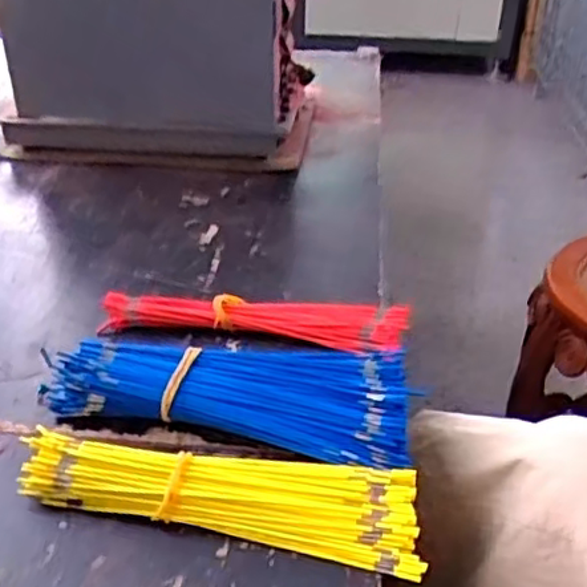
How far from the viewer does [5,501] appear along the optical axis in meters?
0.467

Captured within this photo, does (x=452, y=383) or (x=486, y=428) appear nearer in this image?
(x=486, y=428)

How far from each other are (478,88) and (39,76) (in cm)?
198.3

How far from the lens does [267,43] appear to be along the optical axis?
89.9 centimetres

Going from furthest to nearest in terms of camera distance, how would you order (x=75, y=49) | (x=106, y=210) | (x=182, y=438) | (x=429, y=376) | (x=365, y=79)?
(x=429, y=376), (x=365, y=79), (x=75, y=49), (x=106, y=210), (x=182, y=438)

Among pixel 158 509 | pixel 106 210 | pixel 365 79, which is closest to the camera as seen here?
pixel 158 509

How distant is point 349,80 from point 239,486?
0.950m

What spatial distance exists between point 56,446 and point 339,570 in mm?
190

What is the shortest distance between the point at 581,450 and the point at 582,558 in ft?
0.215

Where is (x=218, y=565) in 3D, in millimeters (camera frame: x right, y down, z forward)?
(-42, 154, 427)

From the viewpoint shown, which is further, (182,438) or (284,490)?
(182,438)

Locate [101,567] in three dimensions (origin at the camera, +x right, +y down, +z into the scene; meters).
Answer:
(-0.108, 0.155, 0.428)

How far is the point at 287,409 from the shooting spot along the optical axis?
50.2cm

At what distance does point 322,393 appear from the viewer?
0.513 meters

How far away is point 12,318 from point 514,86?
245.5 cm

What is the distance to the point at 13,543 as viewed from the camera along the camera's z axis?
1.447ft

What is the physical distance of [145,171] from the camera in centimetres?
87.1

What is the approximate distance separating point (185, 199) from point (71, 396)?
334 mm

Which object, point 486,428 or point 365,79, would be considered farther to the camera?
point 365,79

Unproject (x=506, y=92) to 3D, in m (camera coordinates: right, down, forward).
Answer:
(0.738, -0.695, 2.649)

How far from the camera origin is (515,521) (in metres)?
0.477

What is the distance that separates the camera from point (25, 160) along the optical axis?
2.958 feet

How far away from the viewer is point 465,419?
0.564 meters
